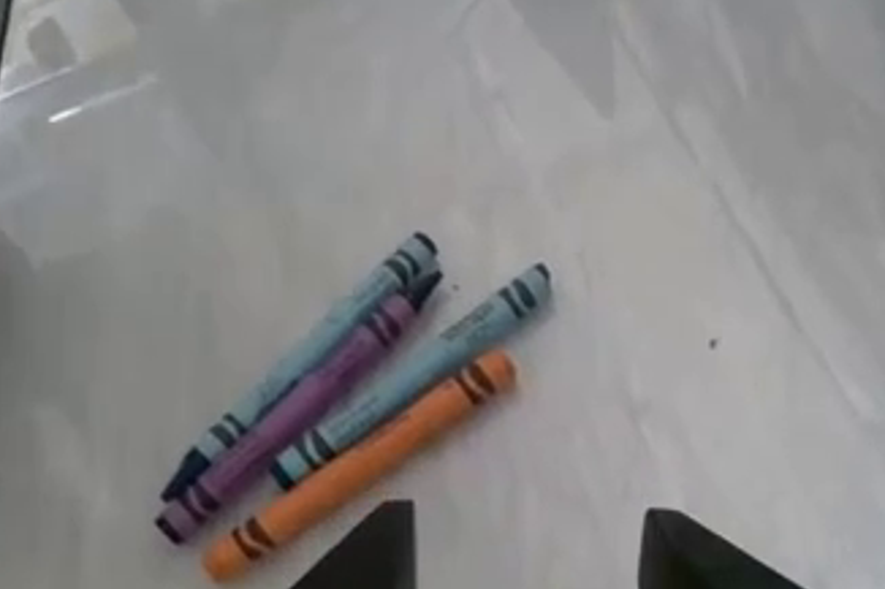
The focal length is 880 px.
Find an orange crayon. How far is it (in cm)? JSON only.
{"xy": [484, 378], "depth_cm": 20.4}
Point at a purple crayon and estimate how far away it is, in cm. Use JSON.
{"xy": [321, 389], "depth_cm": 21.5}
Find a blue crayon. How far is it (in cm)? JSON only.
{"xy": [413, 261], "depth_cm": 22.7}
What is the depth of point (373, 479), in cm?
20.1
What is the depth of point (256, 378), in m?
0.23
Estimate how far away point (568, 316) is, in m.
0.21
